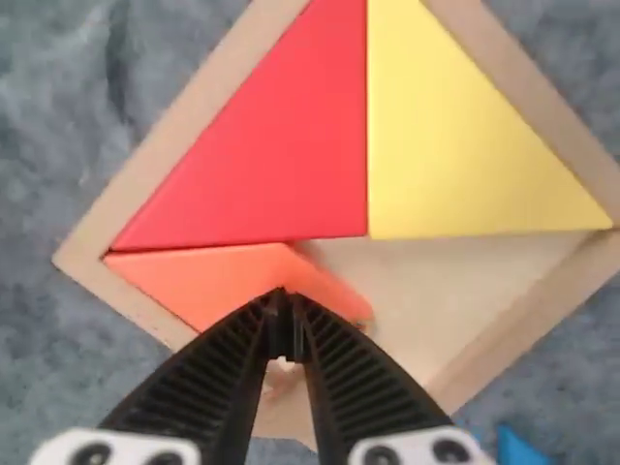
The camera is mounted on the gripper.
### Which has more distance from the camera: the spot at pixel <209, 446> or the spot at pixel <121, 372>?
spot at pixel <121, 372>

### How far does the camera sit from the spot at pixel <525, 74> (millimeters)? Just the number.
108

### How far is the red triangle at <263, 156> from where the picture was taken (millimeters)? Just the number.
110

